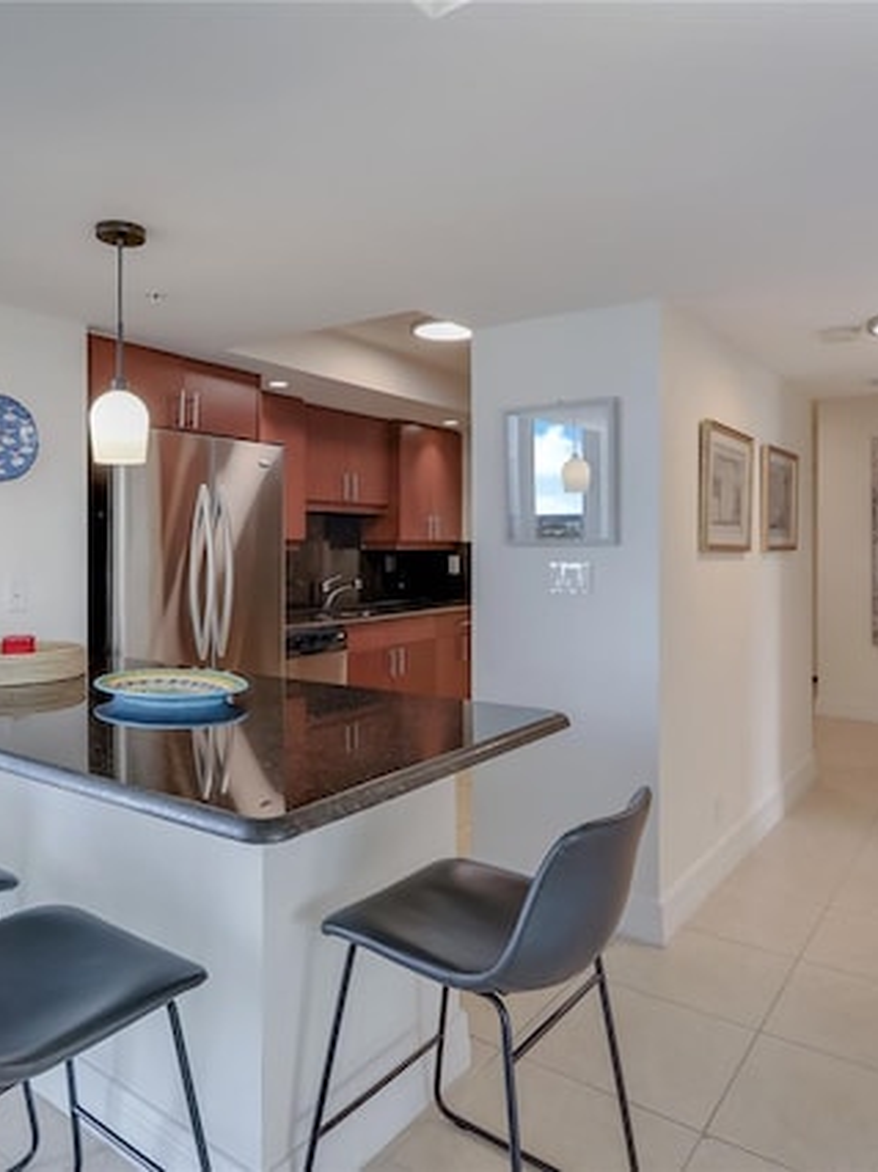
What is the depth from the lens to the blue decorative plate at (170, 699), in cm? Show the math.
Opposite edges: (92, 685), (248, 688)
Actual size across the view ≈ 35.7 cm
Size in pixels = √((248 − 92)² + (688 − 685)²) = 156 px
Focal length ≈ 870 px
Distance from the camera = focal length × actual size / size in pixels = 870 × 35.7 / 156 = 199.1 cm
